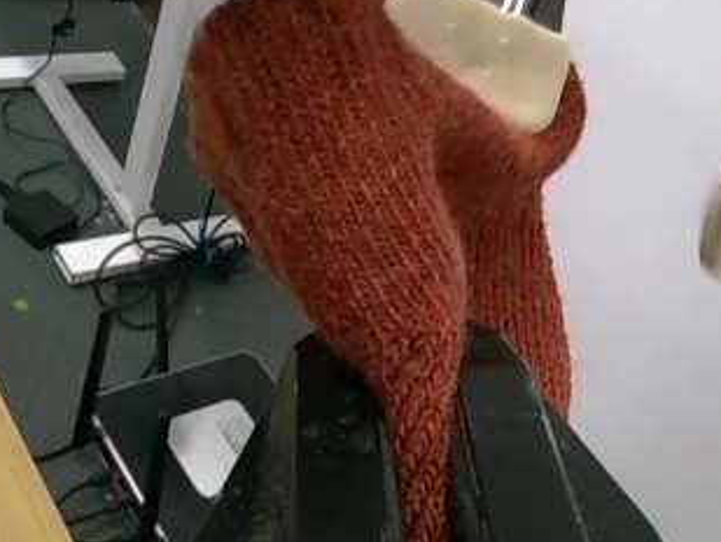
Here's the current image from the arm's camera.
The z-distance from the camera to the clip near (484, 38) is 9.7 cm.
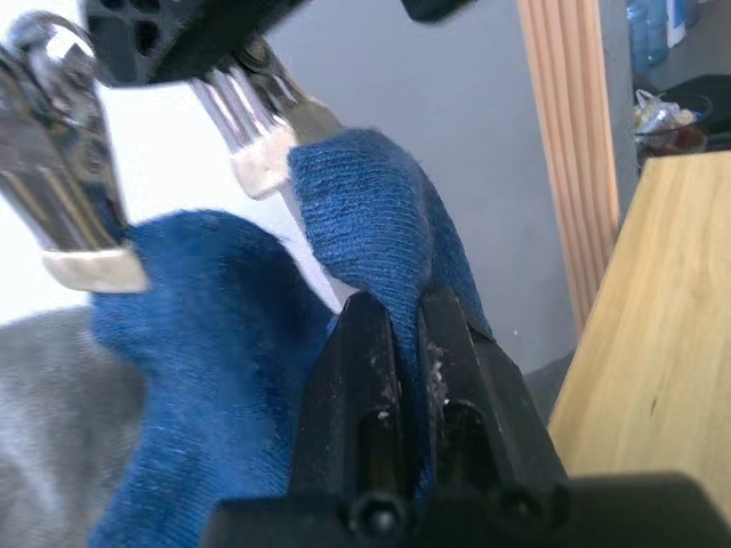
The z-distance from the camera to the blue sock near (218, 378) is 8.9 cm.
